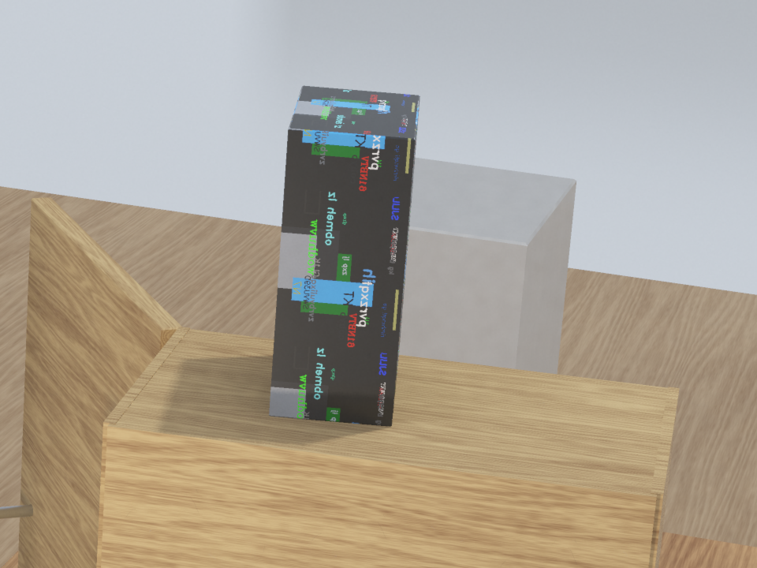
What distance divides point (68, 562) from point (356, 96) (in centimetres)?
44.5

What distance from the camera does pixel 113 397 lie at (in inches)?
60.49

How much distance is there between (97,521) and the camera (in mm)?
1581

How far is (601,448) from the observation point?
1.31 meters

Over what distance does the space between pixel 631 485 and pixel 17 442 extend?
10.810 ft

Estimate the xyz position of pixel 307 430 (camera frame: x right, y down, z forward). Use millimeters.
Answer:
(-36, 75, 1306)

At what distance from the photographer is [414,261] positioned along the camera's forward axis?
163.90 inches

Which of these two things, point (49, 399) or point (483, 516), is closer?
point (483, 516)

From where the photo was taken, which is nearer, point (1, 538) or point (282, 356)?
point (282, 356)

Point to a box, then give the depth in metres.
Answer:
[343, 255], 1.293 metres

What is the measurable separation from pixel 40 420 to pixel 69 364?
8.6 centimetres

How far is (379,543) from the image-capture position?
1284 millimetres

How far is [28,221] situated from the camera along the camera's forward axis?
5.80 meters

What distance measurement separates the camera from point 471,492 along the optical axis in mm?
1268

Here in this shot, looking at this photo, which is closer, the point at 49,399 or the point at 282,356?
the point at 282,356

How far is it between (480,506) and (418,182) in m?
3.17

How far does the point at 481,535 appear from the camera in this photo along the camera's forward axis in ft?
4.18

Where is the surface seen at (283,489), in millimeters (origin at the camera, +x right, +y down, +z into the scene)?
(-48, 104, 1284)
